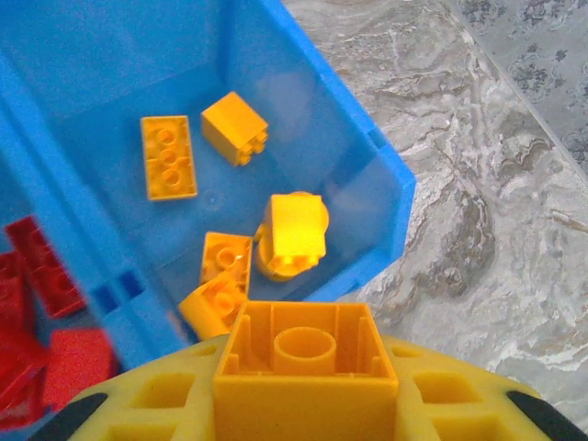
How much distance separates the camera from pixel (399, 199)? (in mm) approximately 197 mm
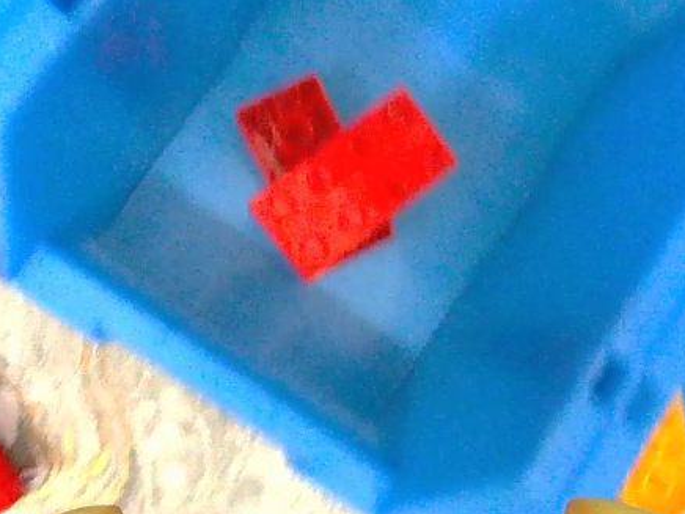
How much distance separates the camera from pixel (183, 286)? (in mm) approximately 229 mm
